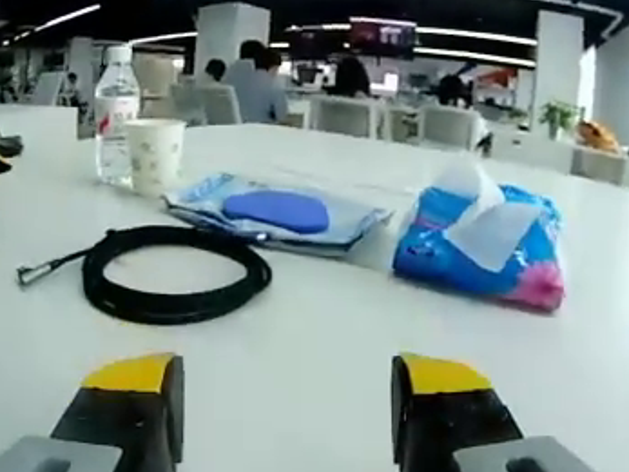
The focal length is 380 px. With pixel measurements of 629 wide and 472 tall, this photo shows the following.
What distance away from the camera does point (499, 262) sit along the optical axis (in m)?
0.25

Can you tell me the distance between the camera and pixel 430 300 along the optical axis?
10.12 inches

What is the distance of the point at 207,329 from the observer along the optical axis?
0.673ft

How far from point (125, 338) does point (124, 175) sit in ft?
1.08

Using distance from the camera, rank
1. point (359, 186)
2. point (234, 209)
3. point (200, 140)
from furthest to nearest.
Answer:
point (200, 140) > point (359, 186) > point (234, 209)

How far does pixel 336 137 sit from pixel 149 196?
2.794 feet

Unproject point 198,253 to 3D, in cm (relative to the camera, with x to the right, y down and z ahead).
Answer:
(-9.1, 1.5, 29.5)

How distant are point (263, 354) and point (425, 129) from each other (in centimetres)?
312.5

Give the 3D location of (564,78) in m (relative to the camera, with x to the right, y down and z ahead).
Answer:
(3.534, -2.004, 4.157)

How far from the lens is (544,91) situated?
14.188 ft

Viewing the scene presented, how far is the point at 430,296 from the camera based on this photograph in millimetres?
263

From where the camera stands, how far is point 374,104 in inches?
105.22

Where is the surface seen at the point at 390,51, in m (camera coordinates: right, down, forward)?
(0.894, -2.020, 3.880)

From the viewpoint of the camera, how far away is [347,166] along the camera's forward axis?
71.7 cm

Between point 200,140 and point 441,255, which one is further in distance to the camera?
point 200,140

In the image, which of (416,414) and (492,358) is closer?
(416,414)

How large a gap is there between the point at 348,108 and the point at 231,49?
2810 mm

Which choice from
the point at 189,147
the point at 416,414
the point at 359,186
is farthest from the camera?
the point at 189,147

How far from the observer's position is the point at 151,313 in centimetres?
19.8

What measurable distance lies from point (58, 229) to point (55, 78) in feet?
8.46

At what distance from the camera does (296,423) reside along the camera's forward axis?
0.15m

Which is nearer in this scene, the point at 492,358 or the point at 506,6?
the point at 492,358

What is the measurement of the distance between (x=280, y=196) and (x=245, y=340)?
0.22m
